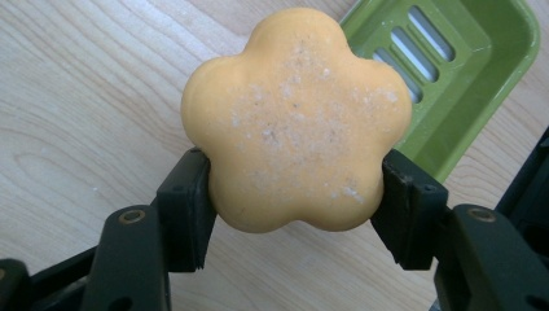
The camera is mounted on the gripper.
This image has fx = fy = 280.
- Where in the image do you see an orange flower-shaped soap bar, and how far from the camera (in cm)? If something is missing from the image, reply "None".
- (297, 119), 7.0 centimeters
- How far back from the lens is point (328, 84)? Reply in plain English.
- The scene depth at point (328, 84) is 6.9 centimeters.
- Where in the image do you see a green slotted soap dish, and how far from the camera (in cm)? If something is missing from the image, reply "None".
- (483, 58), 17.4 centimeters
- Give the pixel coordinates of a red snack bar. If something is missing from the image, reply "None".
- None
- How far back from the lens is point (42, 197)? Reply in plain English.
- From the viewpoint of this photo, point (42, 197) is 13.9 centimeters away.
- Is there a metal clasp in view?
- No
